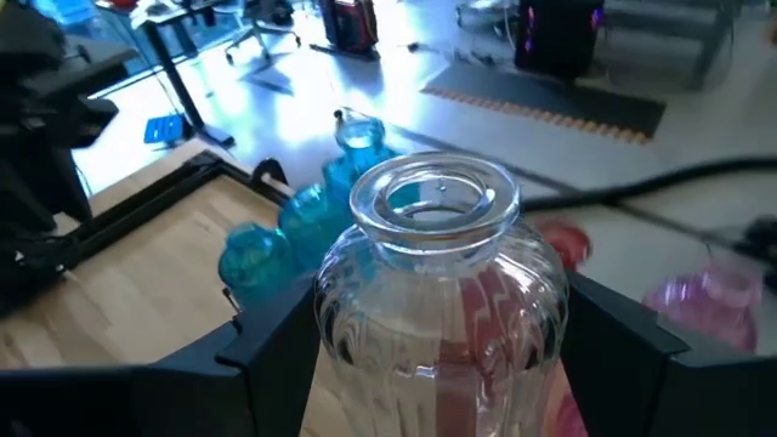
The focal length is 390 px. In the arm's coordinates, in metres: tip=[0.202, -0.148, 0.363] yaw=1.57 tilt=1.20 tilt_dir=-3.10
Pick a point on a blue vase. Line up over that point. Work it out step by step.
Blue vase: at (257, 262)
Where the gripper would land: (434, 284)
Error right in the picture ≈ -0.135 m
Error up in the picture ≈ 0.138 m
Picture right, in the arm's axes = (cos(yaw), sin(yaw)) = (cos(1.57), sin(1.57)) = (0.001, 1.000)
Picture up, in the arm's axes = (-sin(yaw), cos(yaw)) = (-1.000, 0.001)
Move = error right × picture right + error up × picture up = -0.135 × (0.001, 1.000) + 0.138 × (-1.000, 0.001) = (-0.138, -0.135) m
Goal = tip + move = (0.202, -0.148) + (-0.138, -0.135) = (0.064, -0.283) m
Length of the move = √((-0.138)² + (-0.135)²) = 0.193 m
Lined up already (within 0.02 m)? 0.193 ≥ 0.02, so no
